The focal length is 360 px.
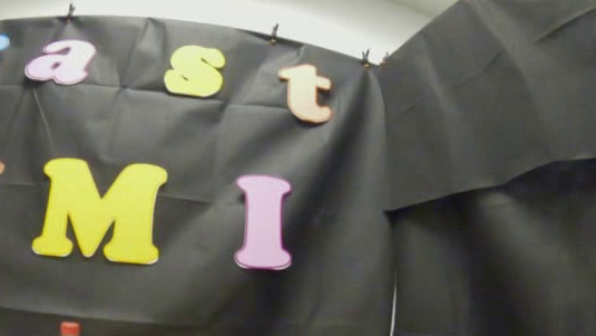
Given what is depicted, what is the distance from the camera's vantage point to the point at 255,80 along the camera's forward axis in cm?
125.8

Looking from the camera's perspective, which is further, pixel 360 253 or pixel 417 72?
pixel 417 72

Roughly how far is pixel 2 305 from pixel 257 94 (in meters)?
1.096

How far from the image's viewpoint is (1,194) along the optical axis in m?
0.763

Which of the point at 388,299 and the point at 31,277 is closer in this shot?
the point at 31,277

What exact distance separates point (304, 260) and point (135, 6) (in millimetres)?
1321

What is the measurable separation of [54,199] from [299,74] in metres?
0.968

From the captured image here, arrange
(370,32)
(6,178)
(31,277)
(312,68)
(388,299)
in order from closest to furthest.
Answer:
(31,277) < (6,178) < (388,299) < (312,68) < (370,32)

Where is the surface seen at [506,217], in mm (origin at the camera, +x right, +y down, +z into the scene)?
(503, 95, 753)

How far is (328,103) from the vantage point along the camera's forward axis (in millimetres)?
1321

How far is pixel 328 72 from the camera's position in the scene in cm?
139.0

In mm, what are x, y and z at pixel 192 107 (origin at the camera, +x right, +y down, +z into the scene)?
(-328, -236, 1117)

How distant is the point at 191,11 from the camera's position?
4.345 ft

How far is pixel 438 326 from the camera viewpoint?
83.7 cm

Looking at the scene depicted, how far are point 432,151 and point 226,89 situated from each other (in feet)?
2.294

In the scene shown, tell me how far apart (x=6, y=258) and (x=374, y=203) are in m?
1.141

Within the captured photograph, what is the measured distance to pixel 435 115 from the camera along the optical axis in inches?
42.25

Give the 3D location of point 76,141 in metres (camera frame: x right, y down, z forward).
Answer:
(-0.636, -0.131, 0.918)

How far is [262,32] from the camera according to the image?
4.529ft

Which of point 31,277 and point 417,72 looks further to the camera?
point 417,72

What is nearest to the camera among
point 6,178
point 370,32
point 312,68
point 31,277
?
point 31,277

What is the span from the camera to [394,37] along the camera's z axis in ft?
6.238

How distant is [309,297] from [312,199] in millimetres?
346
